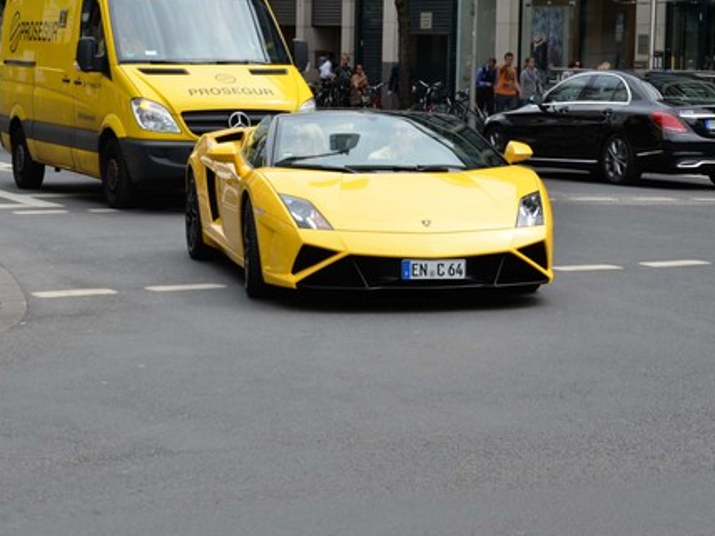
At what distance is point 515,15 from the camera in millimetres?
44290

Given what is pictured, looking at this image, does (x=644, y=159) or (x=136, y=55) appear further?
(x=644, y=159)

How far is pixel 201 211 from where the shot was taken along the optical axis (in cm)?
1425

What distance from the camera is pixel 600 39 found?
40.8m

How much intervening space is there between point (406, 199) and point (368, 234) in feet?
1.49

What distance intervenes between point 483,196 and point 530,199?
12.7 inches

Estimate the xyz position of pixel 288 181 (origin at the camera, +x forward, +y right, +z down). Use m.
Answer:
(12.14, -0.43, -0.54)

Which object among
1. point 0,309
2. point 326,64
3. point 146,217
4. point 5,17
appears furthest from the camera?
point 326,64

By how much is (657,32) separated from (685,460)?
105 feet

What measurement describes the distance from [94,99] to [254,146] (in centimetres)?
698

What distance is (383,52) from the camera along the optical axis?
164ft

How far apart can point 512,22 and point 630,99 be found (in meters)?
19.7

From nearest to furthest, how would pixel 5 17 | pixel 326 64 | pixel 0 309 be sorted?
pixel 0 309 → pixel 5 17 → pixel 326 64

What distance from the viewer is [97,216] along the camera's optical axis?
18.5m

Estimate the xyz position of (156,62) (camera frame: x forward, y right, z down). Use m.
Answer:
(19.67, -2.03, -2.07)

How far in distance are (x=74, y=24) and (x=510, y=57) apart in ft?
63.7

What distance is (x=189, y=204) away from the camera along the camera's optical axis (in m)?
14.8

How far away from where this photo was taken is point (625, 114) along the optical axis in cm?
2476

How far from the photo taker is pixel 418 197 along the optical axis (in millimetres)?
11942

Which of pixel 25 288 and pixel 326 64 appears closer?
pixel 25 288

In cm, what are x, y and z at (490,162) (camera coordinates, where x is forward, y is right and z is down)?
(1302, 88, -70)

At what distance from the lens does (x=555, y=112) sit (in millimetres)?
25887

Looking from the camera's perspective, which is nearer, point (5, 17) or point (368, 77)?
point (5, 17)
